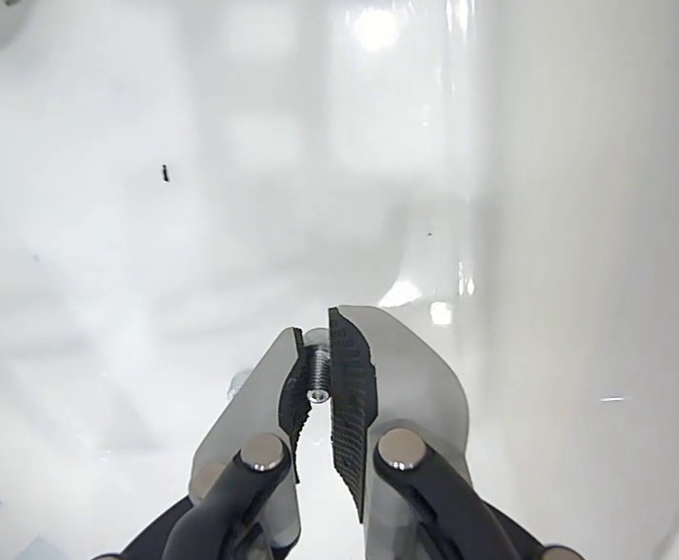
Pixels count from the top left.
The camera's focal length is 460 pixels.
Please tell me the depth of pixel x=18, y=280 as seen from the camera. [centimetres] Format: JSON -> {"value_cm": 15.1}
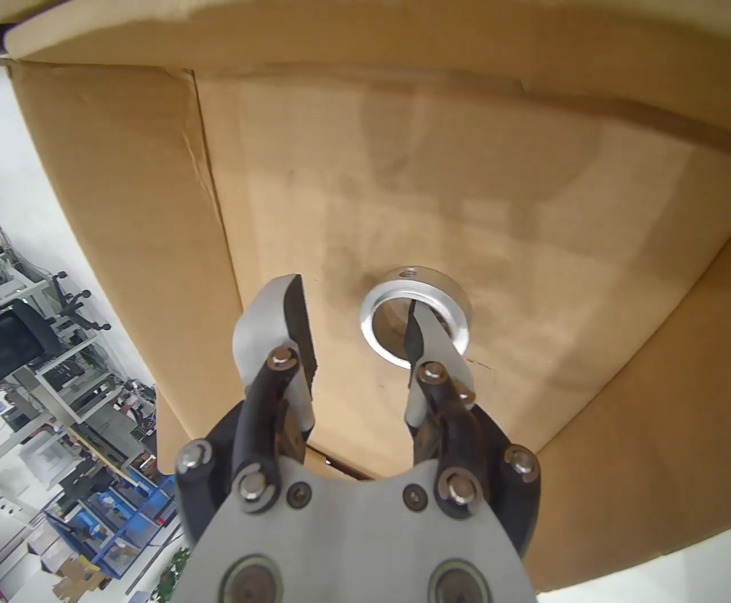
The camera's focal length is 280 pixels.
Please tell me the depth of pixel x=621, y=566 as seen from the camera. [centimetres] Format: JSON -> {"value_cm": 7.2}
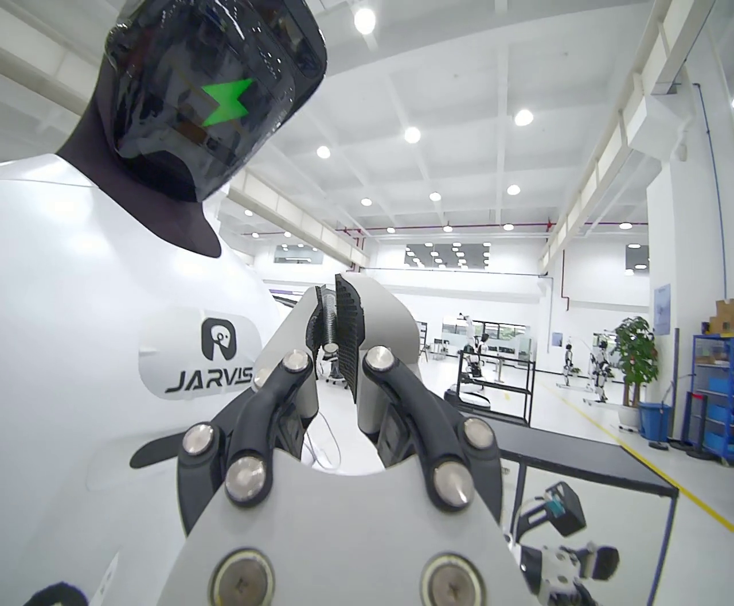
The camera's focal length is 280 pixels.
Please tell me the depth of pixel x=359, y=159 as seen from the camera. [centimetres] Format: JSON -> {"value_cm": 608.5}
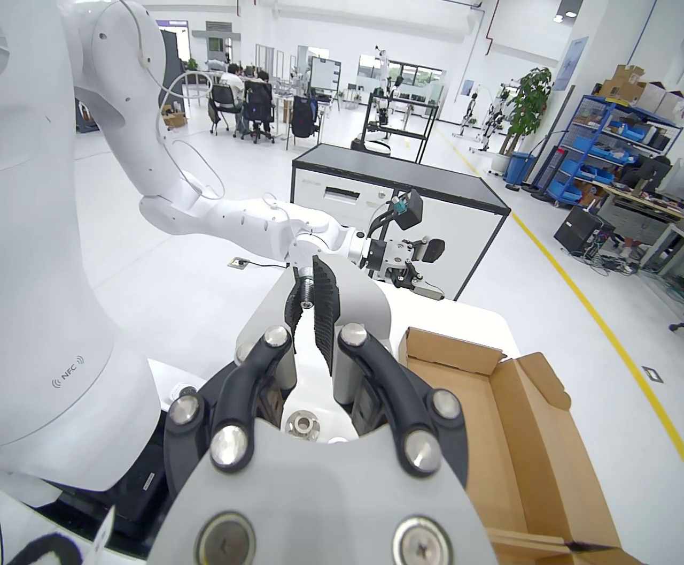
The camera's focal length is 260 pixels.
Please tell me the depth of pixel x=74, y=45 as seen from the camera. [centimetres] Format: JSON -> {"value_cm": 23.9}
